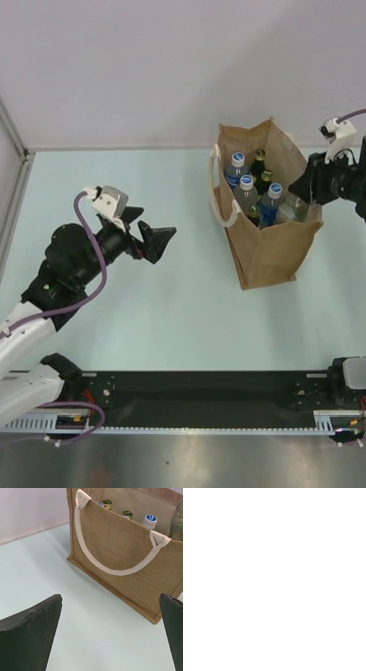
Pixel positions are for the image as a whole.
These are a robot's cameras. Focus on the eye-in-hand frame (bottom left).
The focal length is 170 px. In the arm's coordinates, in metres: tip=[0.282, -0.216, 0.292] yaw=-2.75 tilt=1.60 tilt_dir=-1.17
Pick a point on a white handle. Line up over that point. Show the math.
White handle: pixel (116, 572)
Where the gripper would land: (93, 670)
Gap right in the picture ≈ 0.032 m
Gap up in the picture ≈ 0.171 m
Picture right, in the arm's axes = (cos(yaw), sin(yaw)) = (cos(-2.75), sin(-2.75)) = (-0.924, -0.382)
Picture up, in the arm's axes = (-sin(yaw), cos(yaw)) = (0.382, -0.924)
Move = gap right × picture right + gap up × picture up = 0.032 × (-0.924, -0.382) + 0.171 × (0.382, -0.924) = (0.036, -0.170) m
New position = tip + move = (0.282, -0.216) + (0.036, -0.170) = (0.318, -0.386) m
Distance to move = √(0.036² + (-0.170)²) = 0.174 m
Already lined up (within 0.02 m)? 0.174 ≥ 0.02, so no
